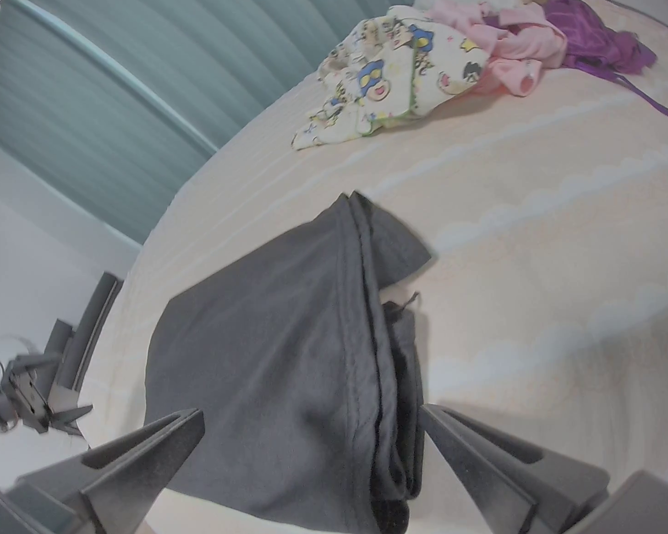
- What's the z-distance of the point at (347,163) from the camera? Use mm. Use a full sentence.
- The z-distance from the camera to the point at (347,163) is 258mm.
- The point at (320,379): more than 90mm from the lens or not? Answer yes or no.
- Yes.
- The point at (277,478) and the point at (232,92): distance? Use mm. Use a full sentence.
- The vector from the point at (277,478) to the point at (232,92) has a length of 1732mm.
- please estimate depth for the point at (121,277)
Use mm. Use a full sentence.
- The estimated depth of the point at (121,277) from the camera is 1827mm.
